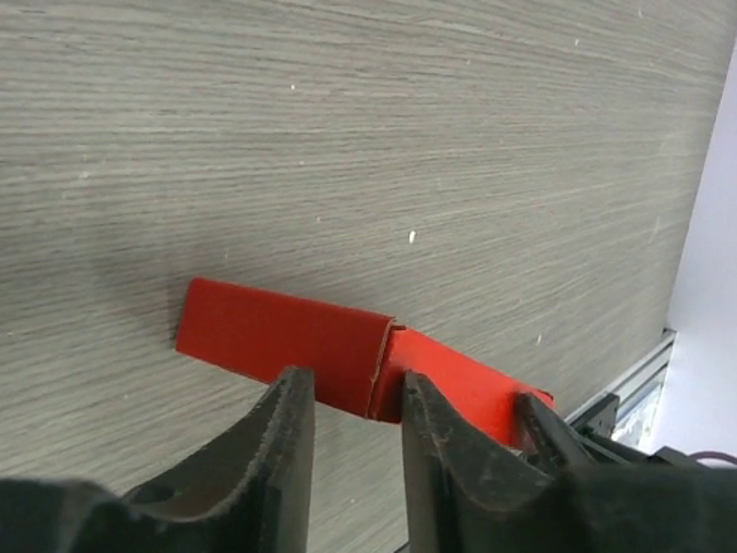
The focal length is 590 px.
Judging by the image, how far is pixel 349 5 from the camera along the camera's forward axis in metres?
0.21

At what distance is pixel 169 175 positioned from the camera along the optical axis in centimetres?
17.6

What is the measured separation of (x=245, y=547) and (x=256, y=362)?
0.353ft

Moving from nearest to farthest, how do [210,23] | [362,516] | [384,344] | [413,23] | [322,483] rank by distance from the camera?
[384,344]
[210,23]
[413,23]
[322,483]
[362,516]

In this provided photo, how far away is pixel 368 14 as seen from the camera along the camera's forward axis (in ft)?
0.73

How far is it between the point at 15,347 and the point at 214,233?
0.219 feet

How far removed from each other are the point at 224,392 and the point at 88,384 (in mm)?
51

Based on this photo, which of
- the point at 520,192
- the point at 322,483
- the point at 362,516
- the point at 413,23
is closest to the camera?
the point at 413,23

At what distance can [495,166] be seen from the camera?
0.32 m

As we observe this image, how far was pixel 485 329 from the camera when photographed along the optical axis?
1.149 feet

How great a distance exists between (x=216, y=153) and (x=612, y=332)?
45.7 cm

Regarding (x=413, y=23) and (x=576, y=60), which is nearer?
(x=413, y=23)

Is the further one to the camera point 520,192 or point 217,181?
point 520,192

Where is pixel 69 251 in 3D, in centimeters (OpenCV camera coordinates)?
(-8.1, -0.7, 15.9)

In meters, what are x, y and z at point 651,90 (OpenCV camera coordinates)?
(0.220, -0.145, 0.462)

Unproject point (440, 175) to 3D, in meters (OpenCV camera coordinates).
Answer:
(0.034, -0.047, 0.279)

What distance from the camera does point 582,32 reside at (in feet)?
1.16

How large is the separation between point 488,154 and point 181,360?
0.622 ft

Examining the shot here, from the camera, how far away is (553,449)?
0.19 meters

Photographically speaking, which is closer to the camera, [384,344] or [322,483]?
[384,344]

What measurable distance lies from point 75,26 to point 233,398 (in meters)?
0.13

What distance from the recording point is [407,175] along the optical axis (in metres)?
0.26

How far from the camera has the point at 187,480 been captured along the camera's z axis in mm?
75
